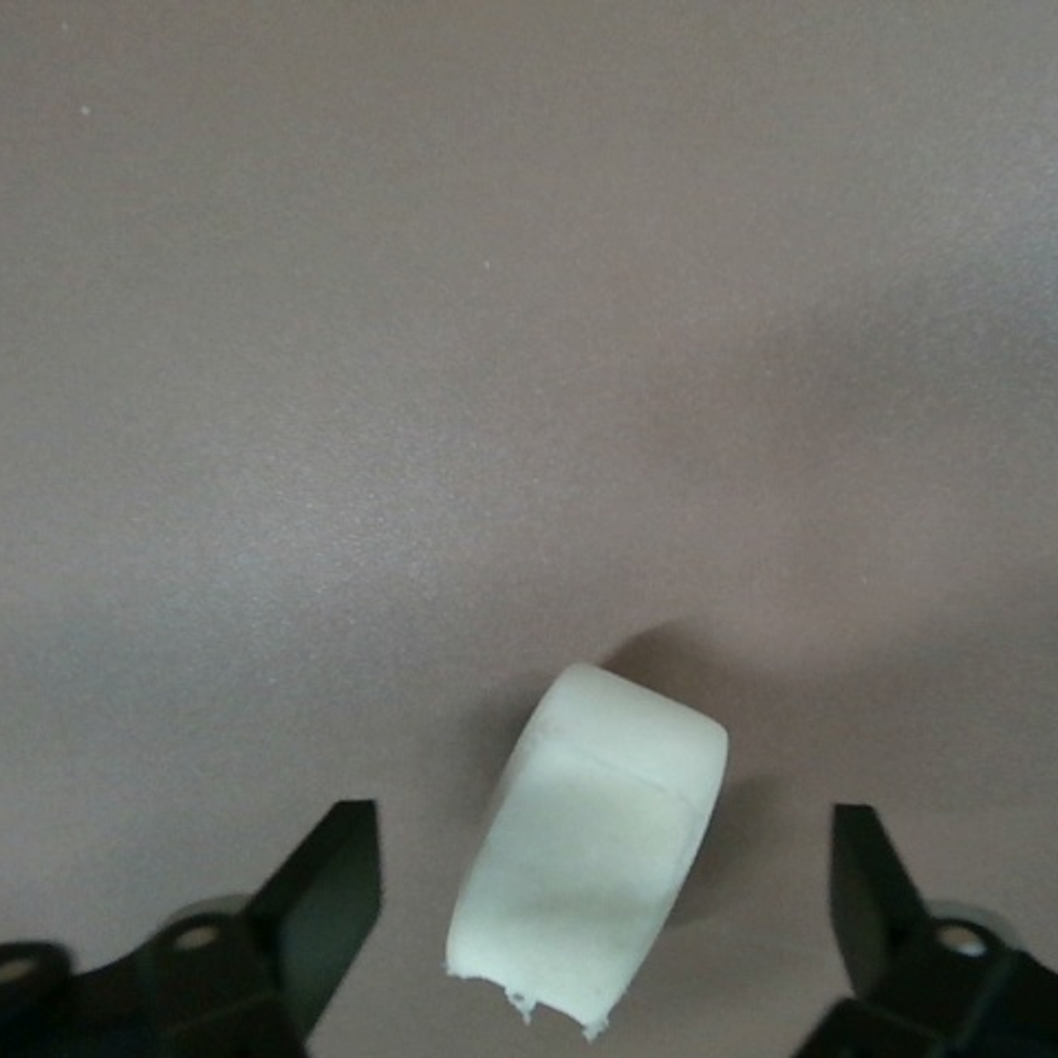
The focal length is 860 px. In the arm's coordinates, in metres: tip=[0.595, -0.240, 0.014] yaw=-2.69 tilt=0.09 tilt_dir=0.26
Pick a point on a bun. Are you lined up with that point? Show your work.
Bun: at (596, 867)
Going straight down, the gripper lands at: (603, 861)
Gap right in the image ~ 0.002 m
Gap up in the image ~ 0.007 m
Image right, in the arm's axes = (cos(yaw), sin(yaw)) = (cos(-2.69), sin(-2.69)) = (-0.900, -0.436)
Image up, in the arm's axes = (-sin(yaw), cos(yaw)) = (0.436, -0.900)
Move = gap right * image right + gap up * image up = 0.002 * (-0.900, -0.436) + 0.007 * (0.436, -0.900) = (0.001, -0.007) m
New position = tip + move = (0.595, -0.240) + (0.001, -0.007) = (0.596, -0.247) m
Length of the move = sqrt(0.001**2 + (-0.007)**2) = 0.007 m
Lined up (within 0.02 m)? 0.007 < 0.02, so yes
